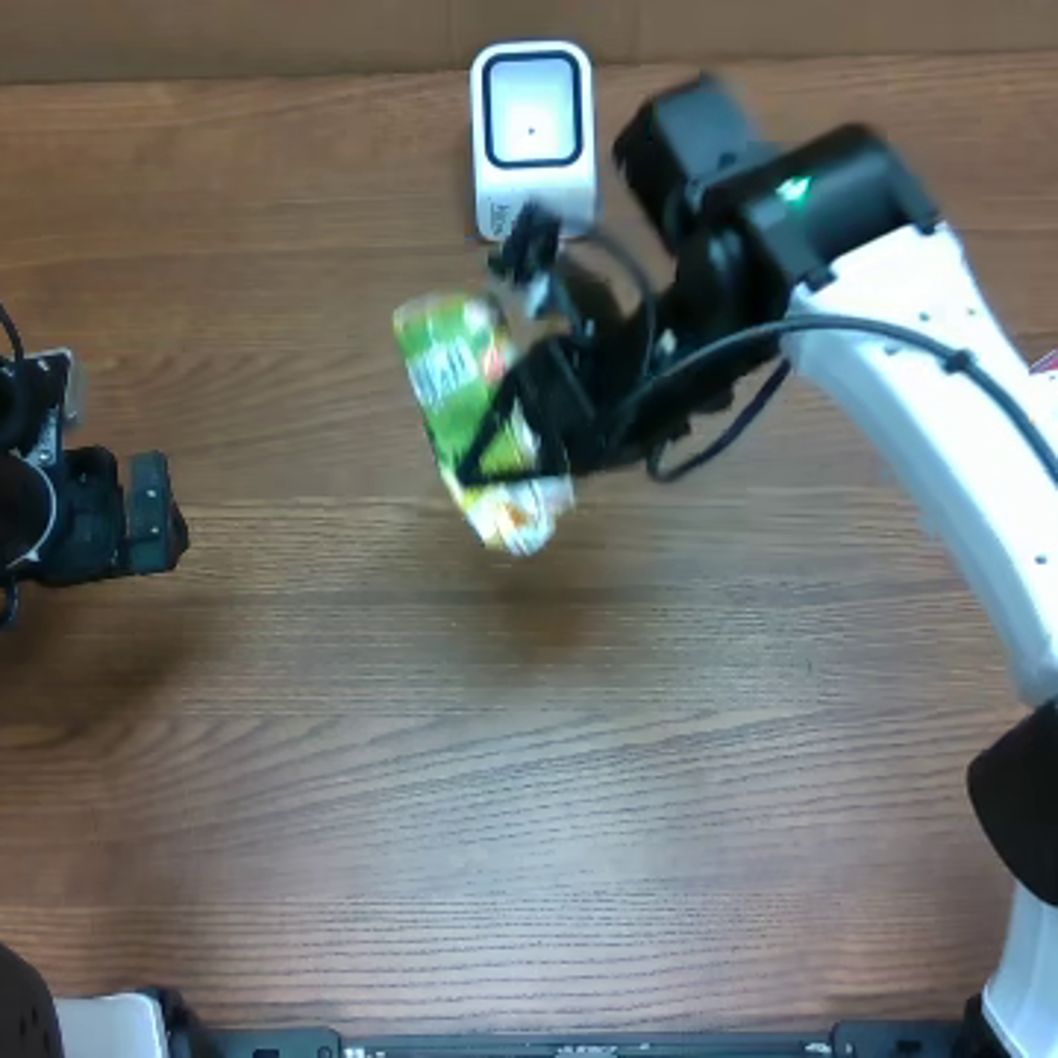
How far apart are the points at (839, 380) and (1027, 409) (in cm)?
7.5
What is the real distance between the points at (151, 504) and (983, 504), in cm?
42.5
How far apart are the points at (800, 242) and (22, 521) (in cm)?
38.5
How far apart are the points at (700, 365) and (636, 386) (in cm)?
3.2
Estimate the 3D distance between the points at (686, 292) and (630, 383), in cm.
4.9
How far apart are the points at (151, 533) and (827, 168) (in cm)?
38.8
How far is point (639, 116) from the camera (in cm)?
61.2
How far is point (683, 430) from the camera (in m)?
0.687
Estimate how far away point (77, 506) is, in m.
0.698
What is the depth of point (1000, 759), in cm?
49.2
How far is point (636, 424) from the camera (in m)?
0.639
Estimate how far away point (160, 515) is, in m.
0.712
